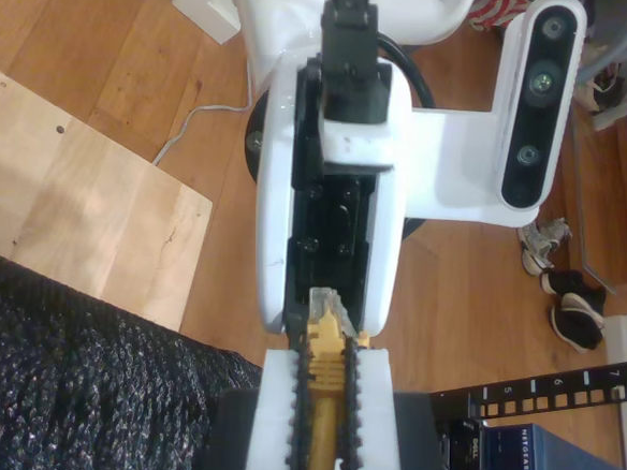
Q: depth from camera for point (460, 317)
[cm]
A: 244.1 cm
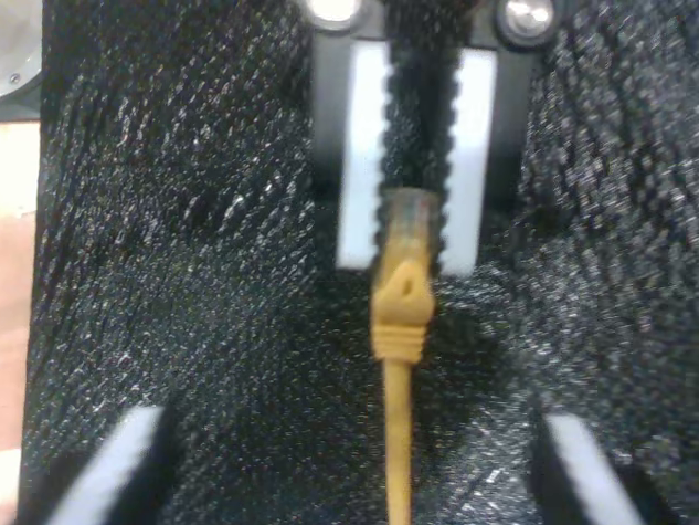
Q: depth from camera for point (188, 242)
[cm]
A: 40.8 cm
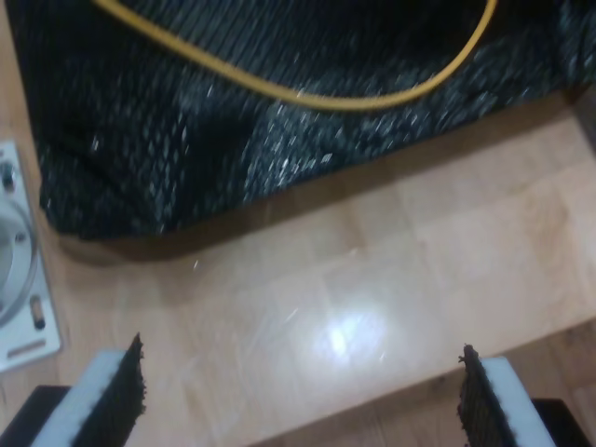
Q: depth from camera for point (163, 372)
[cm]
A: 45.2 cm
